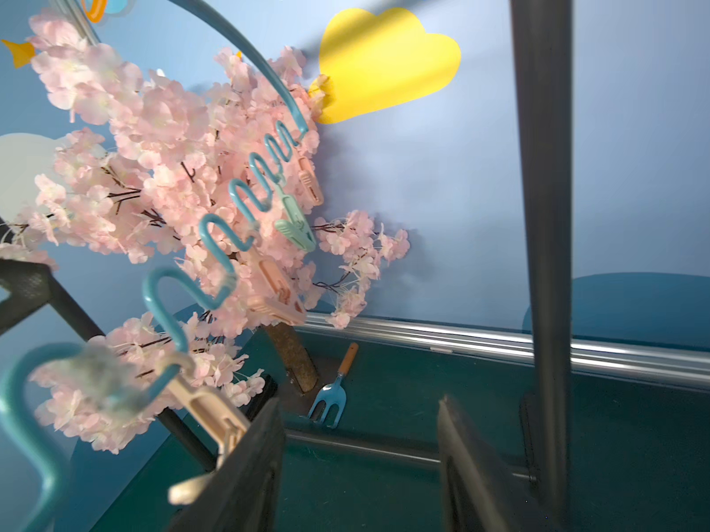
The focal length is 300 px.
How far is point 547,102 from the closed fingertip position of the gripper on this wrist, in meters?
0.14

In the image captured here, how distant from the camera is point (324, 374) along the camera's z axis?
71.7 cm

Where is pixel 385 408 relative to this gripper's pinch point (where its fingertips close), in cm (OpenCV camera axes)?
(6.1, 21.8, 51.5)

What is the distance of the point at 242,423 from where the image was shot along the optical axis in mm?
126

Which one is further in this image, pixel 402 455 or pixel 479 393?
pixel 479 393

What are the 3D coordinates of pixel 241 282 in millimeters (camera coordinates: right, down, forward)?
(-177, 22, 467)

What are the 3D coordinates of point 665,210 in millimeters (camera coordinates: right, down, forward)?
(393, -65, 376)

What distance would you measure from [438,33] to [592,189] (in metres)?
0.28

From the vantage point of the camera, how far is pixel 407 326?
0.66 m

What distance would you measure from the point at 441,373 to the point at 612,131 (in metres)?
0.47

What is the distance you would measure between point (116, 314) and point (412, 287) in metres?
0.70

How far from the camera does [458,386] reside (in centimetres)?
59.9

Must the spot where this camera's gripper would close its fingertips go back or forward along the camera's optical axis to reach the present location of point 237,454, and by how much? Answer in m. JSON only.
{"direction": "back", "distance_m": 0.024}

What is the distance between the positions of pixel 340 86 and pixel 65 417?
525mm

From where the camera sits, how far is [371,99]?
447 millimetres

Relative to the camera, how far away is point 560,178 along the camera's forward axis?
0.14 meters

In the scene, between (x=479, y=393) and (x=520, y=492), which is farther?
(x=479, y=393)

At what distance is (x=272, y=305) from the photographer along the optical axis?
504 millimetres

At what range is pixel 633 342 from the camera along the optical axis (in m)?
0.49

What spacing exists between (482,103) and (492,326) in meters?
0.39

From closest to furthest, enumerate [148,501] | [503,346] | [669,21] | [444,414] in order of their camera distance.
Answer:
[444,414], [669,21], [503,346], [148,501]

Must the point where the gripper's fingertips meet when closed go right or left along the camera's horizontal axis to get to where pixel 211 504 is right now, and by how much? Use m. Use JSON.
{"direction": "left", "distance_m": 0.029}

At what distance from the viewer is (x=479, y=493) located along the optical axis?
70mm

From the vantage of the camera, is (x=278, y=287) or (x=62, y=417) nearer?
(x=62, y=417)

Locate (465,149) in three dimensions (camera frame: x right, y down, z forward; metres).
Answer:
(0.162, -0.161, 0.432)

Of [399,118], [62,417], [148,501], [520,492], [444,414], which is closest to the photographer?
[520,492]

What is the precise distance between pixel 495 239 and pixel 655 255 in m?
0.20
